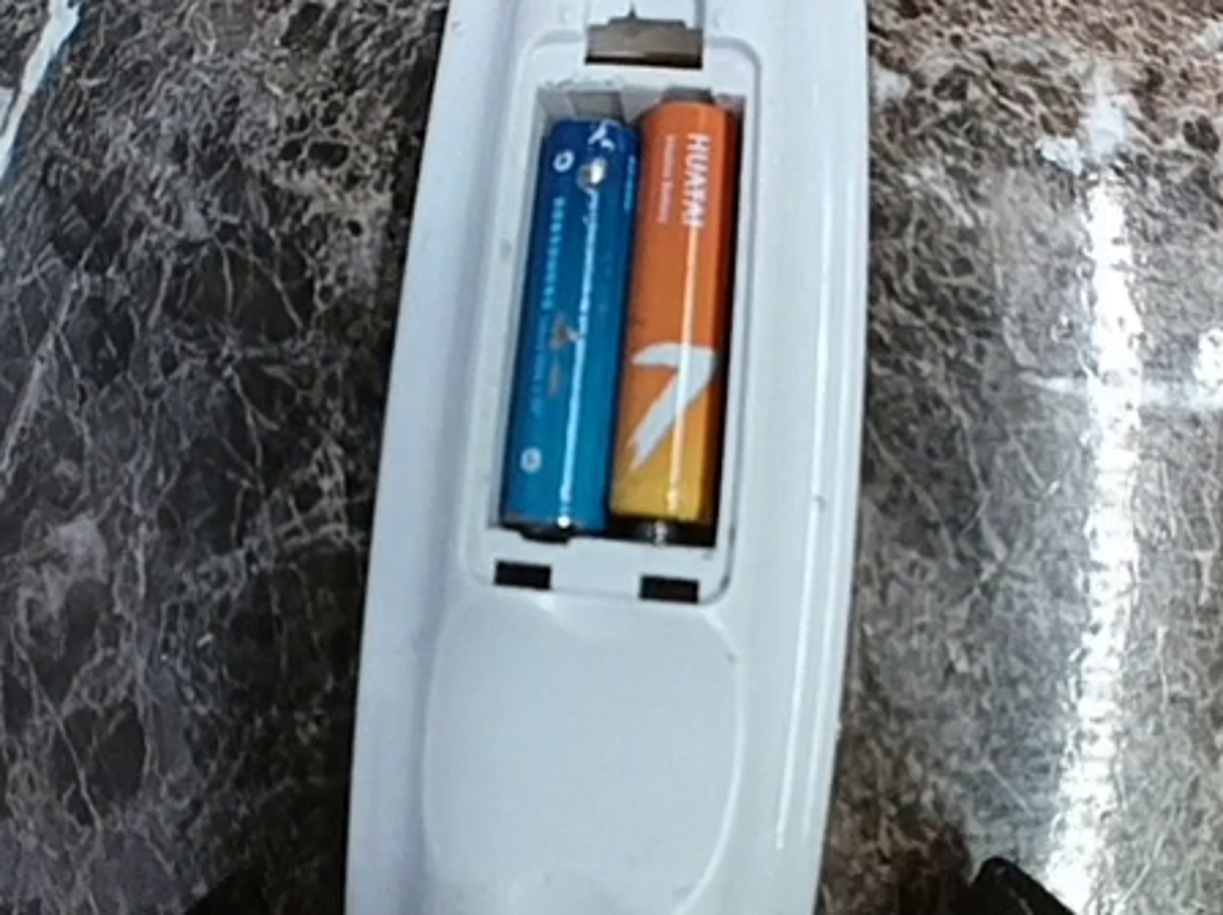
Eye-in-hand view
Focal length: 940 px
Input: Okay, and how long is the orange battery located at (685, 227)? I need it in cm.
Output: 4.4
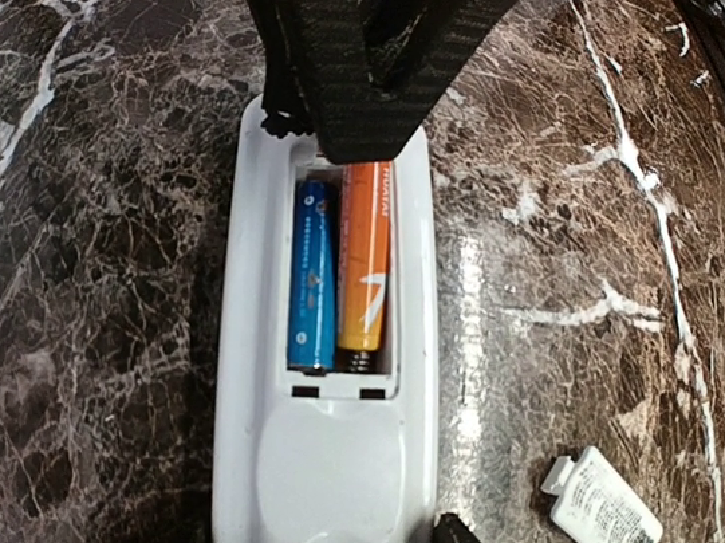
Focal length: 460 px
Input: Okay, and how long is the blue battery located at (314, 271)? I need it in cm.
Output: 4.2
